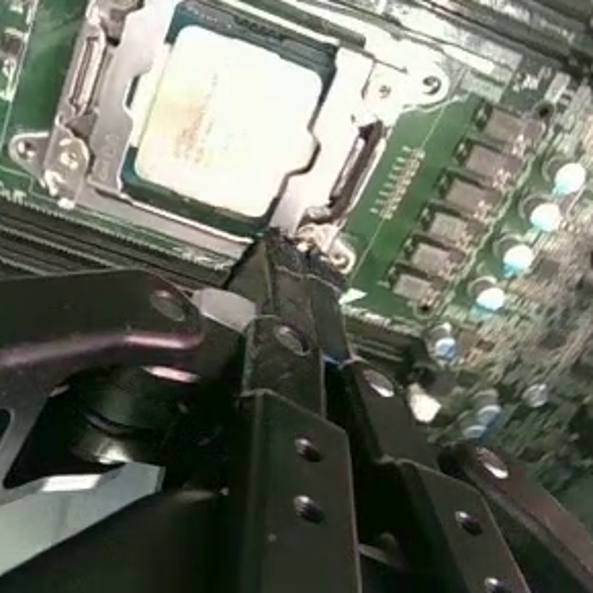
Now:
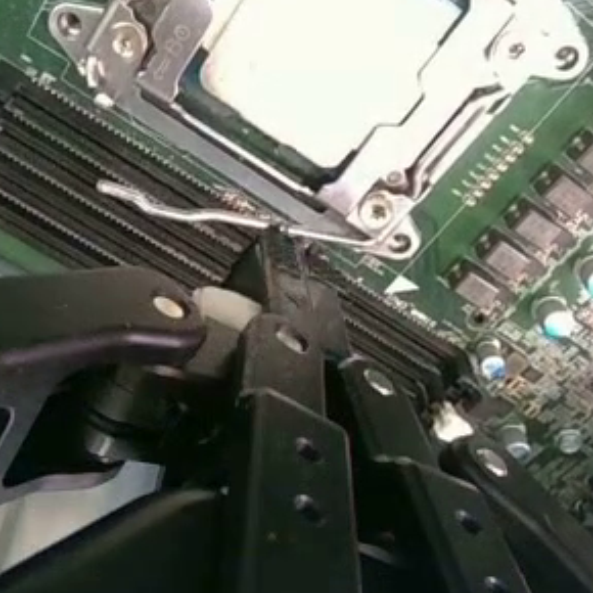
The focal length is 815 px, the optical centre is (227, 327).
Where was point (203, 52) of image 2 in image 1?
[133, 149]
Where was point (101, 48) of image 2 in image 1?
[53, 163]
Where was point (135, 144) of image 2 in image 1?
[101, 230]
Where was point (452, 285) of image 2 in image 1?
[391, 286]
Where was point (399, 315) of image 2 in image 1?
[356, 320]
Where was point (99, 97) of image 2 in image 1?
[62, 201]
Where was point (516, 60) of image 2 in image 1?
[387, 98]
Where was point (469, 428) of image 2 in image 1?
[436, 403]
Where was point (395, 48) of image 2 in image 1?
[285, 112]
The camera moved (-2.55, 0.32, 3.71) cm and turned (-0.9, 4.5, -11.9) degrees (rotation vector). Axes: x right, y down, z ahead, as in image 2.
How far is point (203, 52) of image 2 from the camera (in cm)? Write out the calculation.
In image 1: (133, 149)
Lens distortion: small
Corrected for the turn = (133, 149) rotated by (0.9, -4.5, 11.9) degrees = (108, 111)
Shift in x = 108 - 203 = -95 px
Pixels from centre = 108 - 227 = -119 px
Depth = (focal length * move right - pixels from centre * move ahead) / shift = (815 * (-2.55) - (-119) * 3.71) / (-95) = (-2078.25 - (-441.49)) / (-95) = -1636.76 / (-95) = 17.2 cm
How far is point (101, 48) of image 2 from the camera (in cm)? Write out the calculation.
In image 1: (53, 163)
Lens distortion: small
Corrected for the turn = (53, 163) rotated by (0.9, -4.5, 11.9) degrees = (25, 107)
Shift in x = 25 - 101 = -76 px
Pixels from centre = 25 - 227 = -202 px
Depth = (focal length * move right - pixels from centre * move ahead) / shift = (815 * (-2.55) - (-202) * 3.71) / (-76) = (-2078.25 - (-749.42)) / (-76) = -1328.83 / (-76) = 17.5 cm
